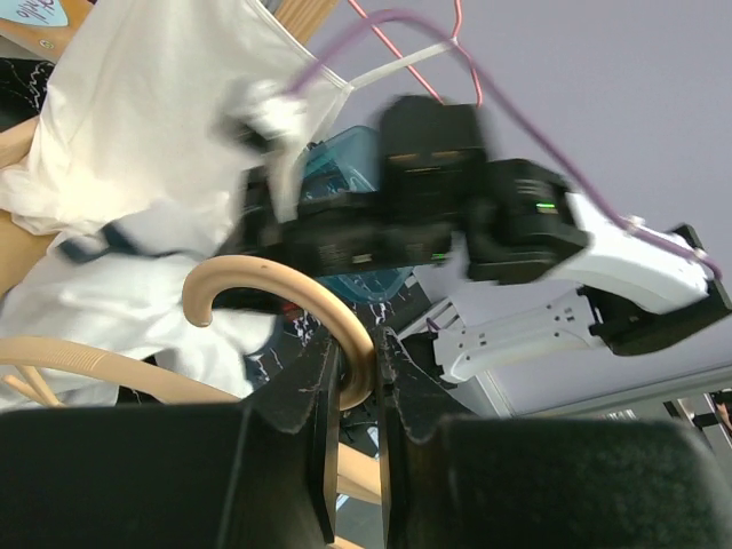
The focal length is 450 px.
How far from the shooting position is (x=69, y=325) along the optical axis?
0.999 feet

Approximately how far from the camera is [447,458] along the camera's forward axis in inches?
1.71

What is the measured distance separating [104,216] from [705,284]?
61.4 centimetres

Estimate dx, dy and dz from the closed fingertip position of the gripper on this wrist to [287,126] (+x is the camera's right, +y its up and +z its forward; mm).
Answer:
(-42, 104, 98)

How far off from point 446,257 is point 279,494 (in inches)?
10.56

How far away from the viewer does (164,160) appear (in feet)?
1.65

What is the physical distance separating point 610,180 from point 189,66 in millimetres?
635

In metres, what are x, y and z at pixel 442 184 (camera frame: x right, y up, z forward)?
(0.043, 0.055, 0.260)

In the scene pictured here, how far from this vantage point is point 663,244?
0.38 metres

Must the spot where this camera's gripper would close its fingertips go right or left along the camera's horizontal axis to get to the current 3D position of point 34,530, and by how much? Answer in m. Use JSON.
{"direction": "left", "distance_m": 0.020}

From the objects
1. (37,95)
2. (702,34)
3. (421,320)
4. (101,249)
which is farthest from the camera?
(421,320)

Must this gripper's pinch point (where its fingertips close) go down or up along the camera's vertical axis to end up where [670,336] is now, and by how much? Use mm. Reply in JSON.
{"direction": "down", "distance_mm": 38}

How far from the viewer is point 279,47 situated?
40.6 centimetres

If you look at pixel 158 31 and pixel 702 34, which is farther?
pixel 702 34

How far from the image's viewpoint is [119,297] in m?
0.31

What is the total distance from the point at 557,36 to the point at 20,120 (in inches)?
29.36

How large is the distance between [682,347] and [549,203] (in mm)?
612

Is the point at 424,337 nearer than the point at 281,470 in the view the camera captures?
No

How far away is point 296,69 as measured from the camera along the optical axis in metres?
0.42

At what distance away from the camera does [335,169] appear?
0.86 metres

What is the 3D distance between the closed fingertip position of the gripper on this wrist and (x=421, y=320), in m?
0.71

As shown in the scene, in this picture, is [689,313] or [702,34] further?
[702,34]

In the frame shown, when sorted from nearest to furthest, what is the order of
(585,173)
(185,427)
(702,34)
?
(185,427) < (702,34) < (585,173)

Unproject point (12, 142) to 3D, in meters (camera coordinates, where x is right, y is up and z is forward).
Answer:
(-0.349, 0.134, 0.433)

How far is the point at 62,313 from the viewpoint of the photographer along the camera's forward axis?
307 mm

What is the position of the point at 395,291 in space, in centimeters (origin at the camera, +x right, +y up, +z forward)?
(4.3, -1.9, 69.6)

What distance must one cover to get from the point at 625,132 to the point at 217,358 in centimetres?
67.7
